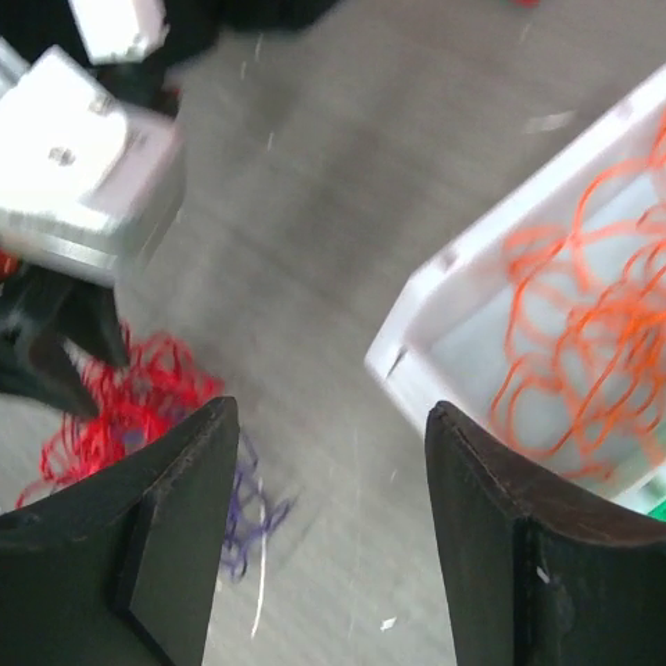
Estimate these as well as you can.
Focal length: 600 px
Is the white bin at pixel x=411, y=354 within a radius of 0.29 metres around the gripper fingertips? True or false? True
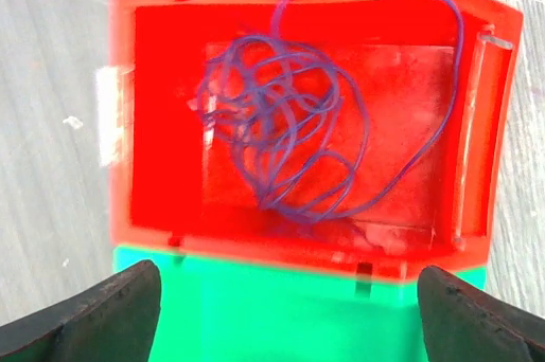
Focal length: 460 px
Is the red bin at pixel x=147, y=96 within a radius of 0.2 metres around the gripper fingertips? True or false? True
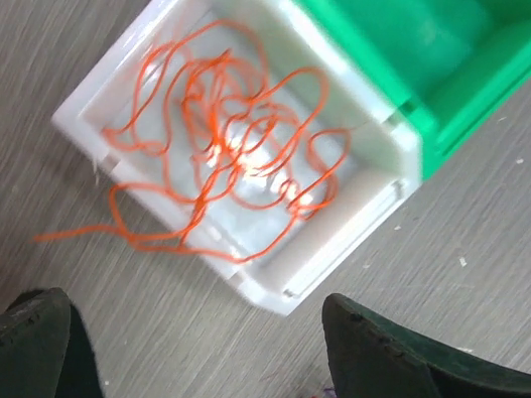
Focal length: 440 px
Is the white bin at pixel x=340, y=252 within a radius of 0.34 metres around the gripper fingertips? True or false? True
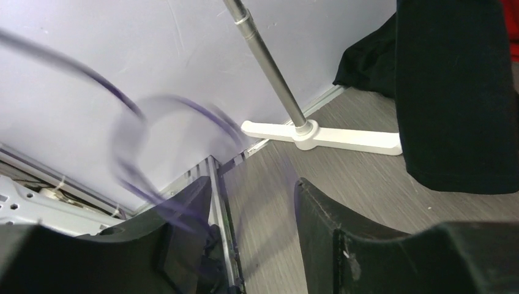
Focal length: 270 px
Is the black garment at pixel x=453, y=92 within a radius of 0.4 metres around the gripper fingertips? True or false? True
